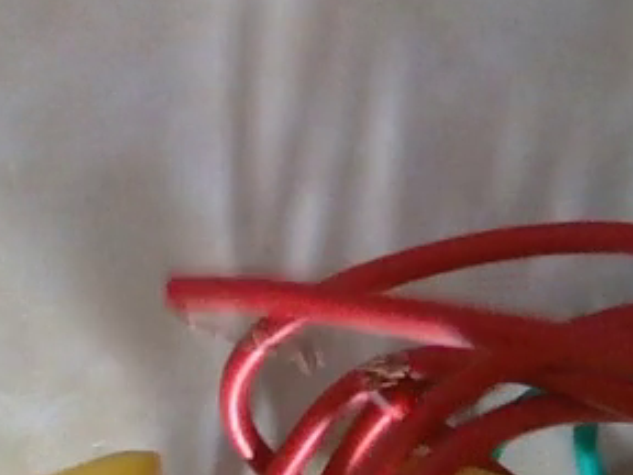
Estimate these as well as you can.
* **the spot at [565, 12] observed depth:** 10.8 cm.
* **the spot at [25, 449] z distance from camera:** 9.9 cm.
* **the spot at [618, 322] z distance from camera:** 10.3 cm.
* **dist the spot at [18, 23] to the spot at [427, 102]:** 5.0 cm.
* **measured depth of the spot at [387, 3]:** 10.5 cm.
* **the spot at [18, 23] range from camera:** 9.8 cm.
